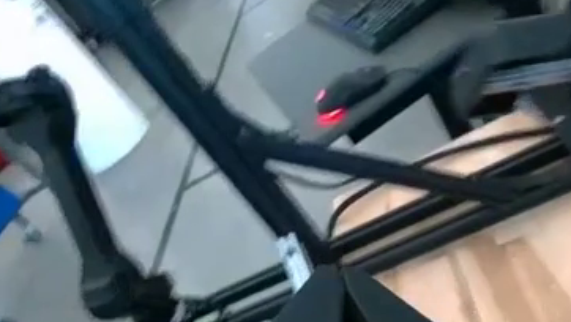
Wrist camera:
Operator: Is the point at [2, 212] or the point at [515, 46] the nearer one?
Robot: the point at [515, 46]
Operator: In terms of depth, which comes first from the camera: the point at [101, 229] or the point at [97, 136]?
Robot: the point at [101, 229]
Operator: quick check: the point at [286, 158] or the point at [343, 190] closer to cam?
Robot: the point at [286, 158]
Operator: Camera-to-point at [497, 218] range?
Robot: around 0.555m
Operator: How far is it from the point at [515, 46] over to the point at [2, 212]?
Robot: around 4.028m
Operator: What's the distance between the point at [97, 136] and the point at [101, 229]?
Robot: around 3.955m
